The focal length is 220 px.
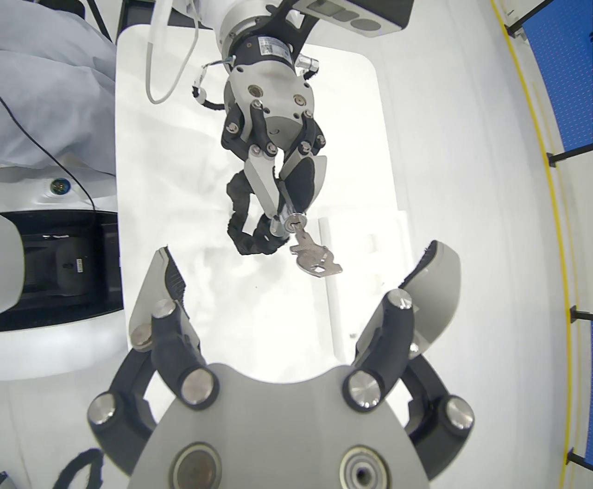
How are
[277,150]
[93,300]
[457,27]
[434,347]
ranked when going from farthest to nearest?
[457,27]
[434,347]
[93,300]
[277,150]

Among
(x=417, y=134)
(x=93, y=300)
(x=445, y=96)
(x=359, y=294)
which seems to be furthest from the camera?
(x=445, y=96)

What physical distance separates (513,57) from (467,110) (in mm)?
1251

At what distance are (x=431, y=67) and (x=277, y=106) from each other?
202.2cm

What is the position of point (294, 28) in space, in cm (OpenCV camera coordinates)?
(0.3, -17.4, 18.0)

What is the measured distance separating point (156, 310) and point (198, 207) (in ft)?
1.218

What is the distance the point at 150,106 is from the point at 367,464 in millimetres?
551

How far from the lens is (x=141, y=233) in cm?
38.7

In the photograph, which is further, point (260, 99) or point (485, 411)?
point (485, 411)

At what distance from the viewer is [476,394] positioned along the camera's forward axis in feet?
4.364

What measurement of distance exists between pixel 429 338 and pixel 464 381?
1.865 meters

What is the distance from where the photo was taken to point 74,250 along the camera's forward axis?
1.987 feet

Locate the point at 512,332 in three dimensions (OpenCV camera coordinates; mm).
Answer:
(1629, 734, 1491)

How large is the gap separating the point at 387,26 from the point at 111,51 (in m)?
0.691

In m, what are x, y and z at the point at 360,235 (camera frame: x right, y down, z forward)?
(0.149, 0.003, 0.480)

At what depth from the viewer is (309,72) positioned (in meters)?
0.248

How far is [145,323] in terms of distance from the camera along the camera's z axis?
3.06 inches

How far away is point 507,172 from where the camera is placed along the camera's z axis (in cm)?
166.1

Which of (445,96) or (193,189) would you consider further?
(445,96)

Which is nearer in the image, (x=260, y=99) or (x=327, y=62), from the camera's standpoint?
(x=260, y=99)

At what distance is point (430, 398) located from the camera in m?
0.070

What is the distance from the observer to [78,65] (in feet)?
1.477

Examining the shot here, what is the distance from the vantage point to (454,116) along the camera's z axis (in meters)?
1.534
